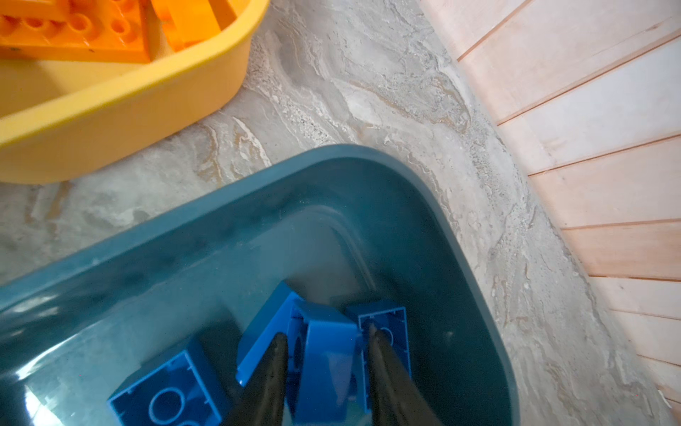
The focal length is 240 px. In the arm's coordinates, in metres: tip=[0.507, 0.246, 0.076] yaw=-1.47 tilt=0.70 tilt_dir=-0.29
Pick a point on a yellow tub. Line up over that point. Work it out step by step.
Yellow tub: at (83, 113)
Where the gripper would land: (321, 345)
Offset right in the image ≈ -0.079 m
Offset up in the image ≈ 0.073 m
Image right, in the arm's axes = (cos(yaw), sin(yaw)) = (cos(-1.47), sin(-1.47)) = (0.101, -0.995)
Image up, in the arm's axes = (-sin(yaw), cos(yaw)) = (0.995, 0.101)
Move = offset right × image right + offset up × image up = -0.079 × (0.101, -0.995) + 0.073 × (0.995, 0.101) = (0.065, 0.086) m
Target = tip + move = (0.507, 0.246) + (0.065, 0.086) = (0.572, 0.332) m
Length of the move = √(0.065² + 0.086²) = 0.108 m
Lined up before moving (within 0.02 m)? 0.108 ≥ 0.02, so no
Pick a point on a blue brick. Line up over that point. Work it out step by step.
Blue brick: at (173, 394)
Where the gripper would land: (321, 345)
Offset right in the image ≈ -0.058 m
Offset up in the image ≈ -0.024 m
Image right, in the arm's axes = (cos(yaw), sin(yaw)) = (cos(-1.47), sin(-1.47)) = (0.101, -0.995)
Image up, in the arm's axes = (-sin(yaw), cos(yaw)) = (0.995, 0.101)
Move = offset right × image right + offset up × image up = -0.058 × (0.101, -0.995) + (-0.024) × (0.995, 0.101) = (-0.030, 0.055) m
Target = tip + move = (0.507, 0.246) + (-0.030, 0.055) = (0.477, 0.301) m
Length of the move = √((-0.030)² + 0.055²) = 0.063 m
Lined up before moving (within 0.02 m)? 0.063 ≥ 0.02, so no
